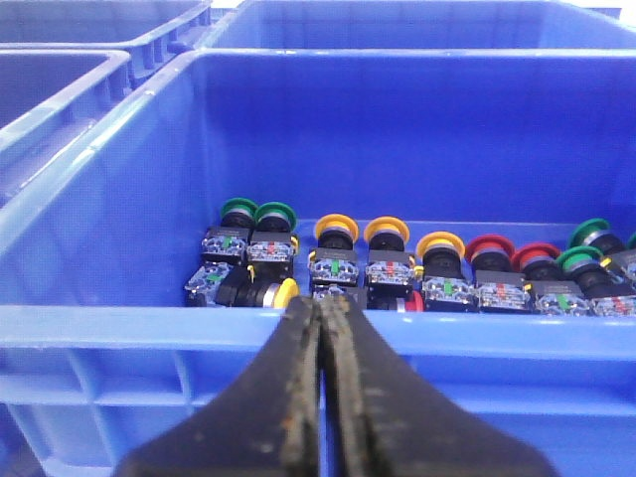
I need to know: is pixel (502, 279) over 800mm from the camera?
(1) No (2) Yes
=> (1)
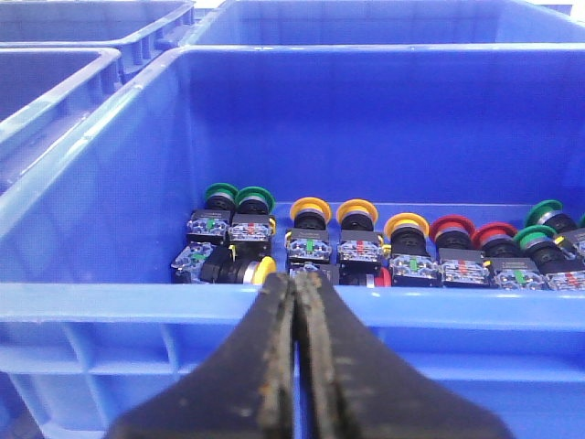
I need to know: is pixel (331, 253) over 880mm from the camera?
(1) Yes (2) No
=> (2)
